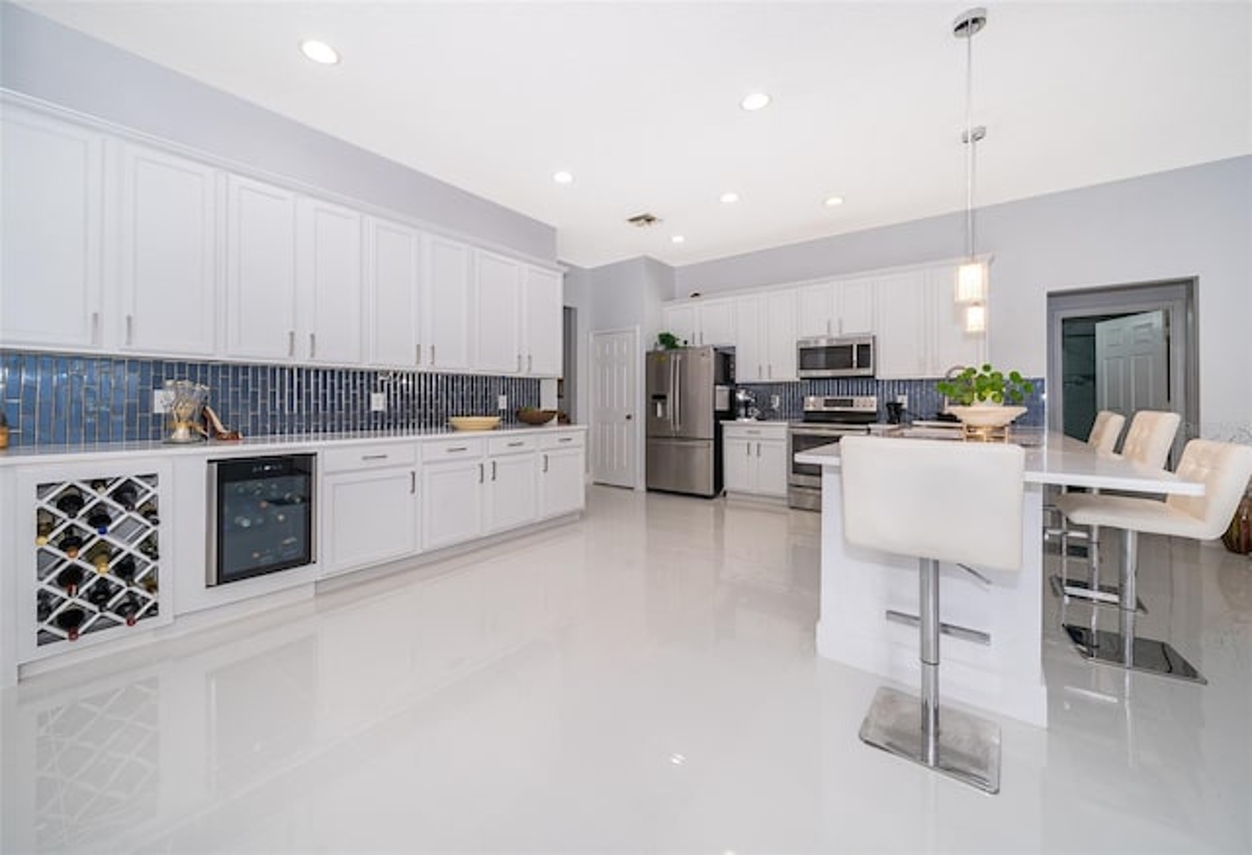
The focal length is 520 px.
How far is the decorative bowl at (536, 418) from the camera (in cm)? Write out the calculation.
Edges: (516, 414), (556, 417)
Real span ≈ 36.7 cm
Span in pixels = √((556 − 516)² + (417 − 414)²) = 40 px
Depth = focal length × real span ÷ span in pixels = 520 × 36.7 ÷ 40 = 477.1 cm
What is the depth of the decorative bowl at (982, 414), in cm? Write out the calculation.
Edges: (948, 412), (1025, 412)
Real span ≈ 36.3 cm
Span in pixels = 1025 − 948 = 77 px
Depth = focal length × real span ÷ span in pixels = 520 × 36.3 ÷ 77 = 245.1 cm
